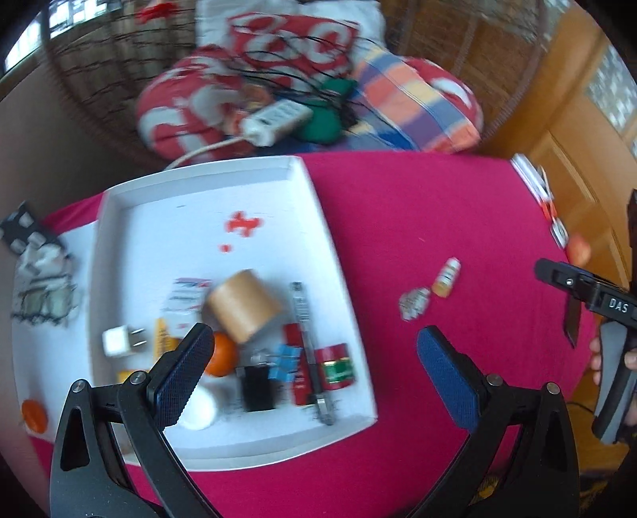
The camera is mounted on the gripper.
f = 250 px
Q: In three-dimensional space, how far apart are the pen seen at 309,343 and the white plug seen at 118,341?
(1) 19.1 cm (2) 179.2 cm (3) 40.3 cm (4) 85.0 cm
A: (1) 19.1 cm
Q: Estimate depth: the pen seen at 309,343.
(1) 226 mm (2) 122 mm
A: (1) 226 mm
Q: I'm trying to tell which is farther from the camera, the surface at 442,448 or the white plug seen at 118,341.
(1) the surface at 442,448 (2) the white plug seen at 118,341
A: (1) the surface at 442,448
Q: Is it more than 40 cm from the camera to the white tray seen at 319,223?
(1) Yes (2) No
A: (2) No
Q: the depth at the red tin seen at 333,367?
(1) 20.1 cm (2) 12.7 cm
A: (1) 20.1 cm
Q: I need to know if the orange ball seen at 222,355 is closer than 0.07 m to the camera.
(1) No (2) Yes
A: (1) No
